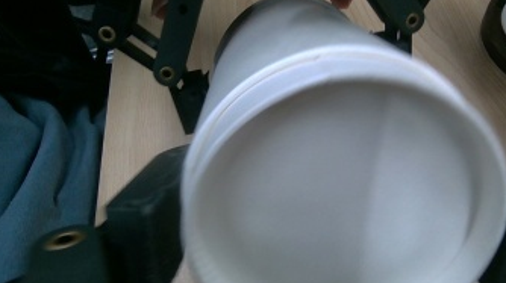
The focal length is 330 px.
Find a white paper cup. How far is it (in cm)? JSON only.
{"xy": [347, 192], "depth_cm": 6.6}
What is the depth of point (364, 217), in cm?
6.8
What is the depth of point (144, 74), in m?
0.268
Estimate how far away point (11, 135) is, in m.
0.219
